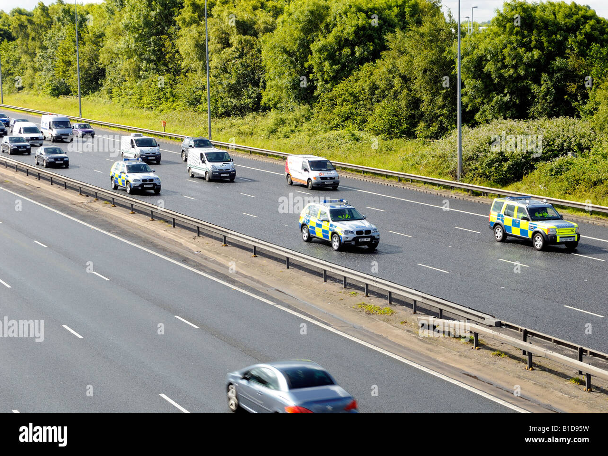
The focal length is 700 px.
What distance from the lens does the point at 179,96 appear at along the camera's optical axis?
78.8 meters

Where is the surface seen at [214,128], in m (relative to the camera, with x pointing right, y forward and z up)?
(-8.17, 64.19, 9.09)

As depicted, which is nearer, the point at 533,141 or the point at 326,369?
the point at 326,369

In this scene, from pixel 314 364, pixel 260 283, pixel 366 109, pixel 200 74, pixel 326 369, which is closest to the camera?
pixel 314 364

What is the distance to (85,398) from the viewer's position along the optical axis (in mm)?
14180

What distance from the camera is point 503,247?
88.2 ft

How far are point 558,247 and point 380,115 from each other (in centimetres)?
3094

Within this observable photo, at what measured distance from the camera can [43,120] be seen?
5797 cm

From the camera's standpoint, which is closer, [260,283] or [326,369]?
[326,369]

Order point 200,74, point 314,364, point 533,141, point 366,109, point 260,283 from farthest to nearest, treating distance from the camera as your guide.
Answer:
point 200,74, point 366,109, point 533,141, point 260,283, point 314,364

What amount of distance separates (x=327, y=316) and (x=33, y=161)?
1322 inches

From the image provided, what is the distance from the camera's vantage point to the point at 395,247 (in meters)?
26.9

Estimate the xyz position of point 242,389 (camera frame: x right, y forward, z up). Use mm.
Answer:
(-1153, 13109, -3031)

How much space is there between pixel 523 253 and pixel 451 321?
9410mm

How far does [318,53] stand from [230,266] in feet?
140

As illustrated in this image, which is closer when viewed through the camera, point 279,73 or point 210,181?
point 210,181

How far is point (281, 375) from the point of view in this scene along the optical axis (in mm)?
12477

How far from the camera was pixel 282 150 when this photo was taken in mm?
53375

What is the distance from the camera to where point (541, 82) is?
46.5m

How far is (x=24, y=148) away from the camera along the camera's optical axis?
4934 centimetres

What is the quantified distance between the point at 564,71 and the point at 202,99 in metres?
40.4

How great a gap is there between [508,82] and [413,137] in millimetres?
10152

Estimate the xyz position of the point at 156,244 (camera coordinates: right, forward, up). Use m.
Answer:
(-5.96, 28.17, -0.66)
